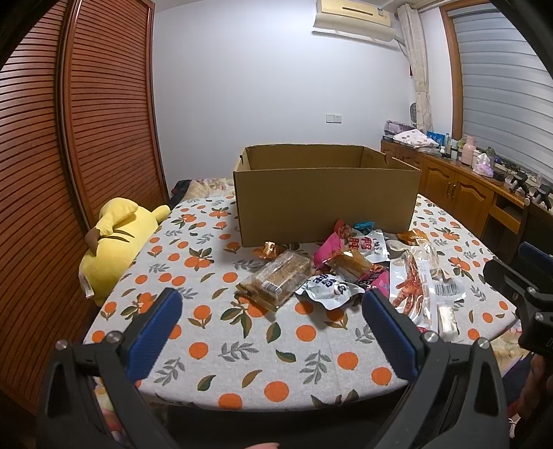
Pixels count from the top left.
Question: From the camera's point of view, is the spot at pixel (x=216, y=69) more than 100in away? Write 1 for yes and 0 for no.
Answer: 0

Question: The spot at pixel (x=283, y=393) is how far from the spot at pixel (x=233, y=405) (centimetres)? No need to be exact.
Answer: 4cm

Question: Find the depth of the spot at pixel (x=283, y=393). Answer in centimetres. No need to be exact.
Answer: 14cm

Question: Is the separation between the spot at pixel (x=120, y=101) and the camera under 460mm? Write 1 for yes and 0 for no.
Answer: 0

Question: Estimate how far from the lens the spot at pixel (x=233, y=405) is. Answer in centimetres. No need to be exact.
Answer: 13cm

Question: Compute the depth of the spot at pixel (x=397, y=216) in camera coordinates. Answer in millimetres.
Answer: 340mm

